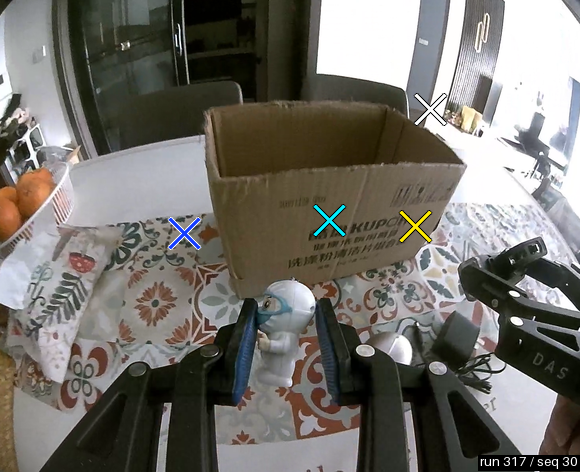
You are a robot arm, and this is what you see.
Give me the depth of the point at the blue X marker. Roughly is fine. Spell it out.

Thirty-one centimetres.

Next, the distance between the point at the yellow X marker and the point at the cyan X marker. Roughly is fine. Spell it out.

Eleven centimetres.

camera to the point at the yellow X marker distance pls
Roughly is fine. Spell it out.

Twenty-three centimetres.

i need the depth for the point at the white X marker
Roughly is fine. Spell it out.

Two hundred thirty-one centimetres.

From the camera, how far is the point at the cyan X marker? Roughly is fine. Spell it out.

Nineteen centimetres.

